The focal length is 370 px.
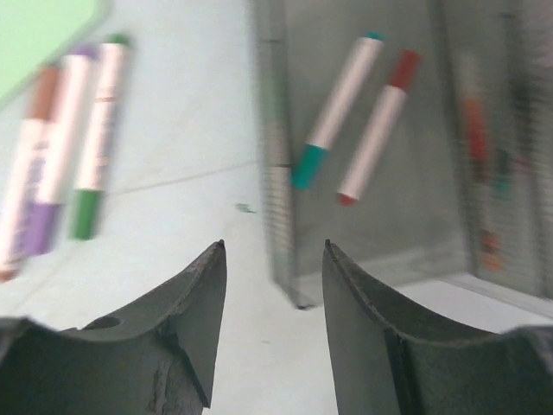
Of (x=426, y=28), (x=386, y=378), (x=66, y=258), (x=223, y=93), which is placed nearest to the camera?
(x=386, y=378)

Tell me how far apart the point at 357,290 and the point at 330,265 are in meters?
0.027

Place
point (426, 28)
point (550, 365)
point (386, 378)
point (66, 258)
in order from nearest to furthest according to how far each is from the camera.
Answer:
point (550, 365), point (386, 378), point (66, 258), point (426, 28)

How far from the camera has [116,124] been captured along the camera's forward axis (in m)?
0.229

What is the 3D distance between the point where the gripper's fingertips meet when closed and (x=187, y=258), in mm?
115

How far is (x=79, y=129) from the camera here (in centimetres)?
22.0

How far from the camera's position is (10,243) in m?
0.207

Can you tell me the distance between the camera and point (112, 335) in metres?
0.062

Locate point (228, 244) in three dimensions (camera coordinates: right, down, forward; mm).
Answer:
(-33, 25, 256)

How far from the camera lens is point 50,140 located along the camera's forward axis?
0.694 feet

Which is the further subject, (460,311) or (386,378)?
(460,311)

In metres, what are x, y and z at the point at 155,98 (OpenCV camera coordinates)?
(-0.076, -0.068, 0.235)

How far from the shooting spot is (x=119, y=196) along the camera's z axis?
0.760ft

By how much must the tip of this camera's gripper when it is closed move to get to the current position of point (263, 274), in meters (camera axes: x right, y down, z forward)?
(-0.009, 0.030, 0.115)

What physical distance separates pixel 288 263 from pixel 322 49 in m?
0.153

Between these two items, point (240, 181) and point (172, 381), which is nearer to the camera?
point (172, 381)

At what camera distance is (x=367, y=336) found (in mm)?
75

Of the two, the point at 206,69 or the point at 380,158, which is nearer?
the point at 206,69

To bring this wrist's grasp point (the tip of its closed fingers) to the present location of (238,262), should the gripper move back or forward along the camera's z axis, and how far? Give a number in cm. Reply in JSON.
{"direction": "forward", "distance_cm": 11.0}

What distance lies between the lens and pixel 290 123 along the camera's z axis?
26.3 centimetres

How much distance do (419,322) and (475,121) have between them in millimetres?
192

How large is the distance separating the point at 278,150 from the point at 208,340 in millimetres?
131

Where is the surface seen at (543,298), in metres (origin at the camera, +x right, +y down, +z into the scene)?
(0.150, 0.051, 0.206)

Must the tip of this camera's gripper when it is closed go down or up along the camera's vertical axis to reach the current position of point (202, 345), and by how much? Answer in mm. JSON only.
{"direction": "down", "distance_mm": 19}

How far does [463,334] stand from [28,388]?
0.202 feet

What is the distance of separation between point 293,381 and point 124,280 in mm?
144

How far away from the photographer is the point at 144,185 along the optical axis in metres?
0.236
